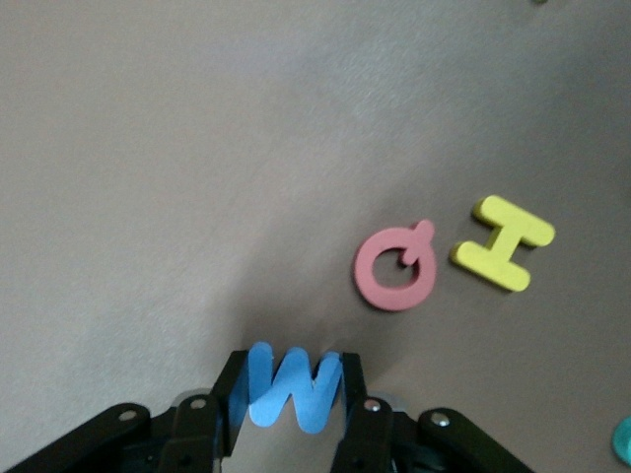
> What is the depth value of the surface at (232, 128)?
153 mm
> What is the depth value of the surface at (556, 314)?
159 mm
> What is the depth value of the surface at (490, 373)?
160 mm
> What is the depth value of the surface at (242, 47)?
152 mm
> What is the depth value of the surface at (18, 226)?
154 mm
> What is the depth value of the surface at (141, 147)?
153 mm
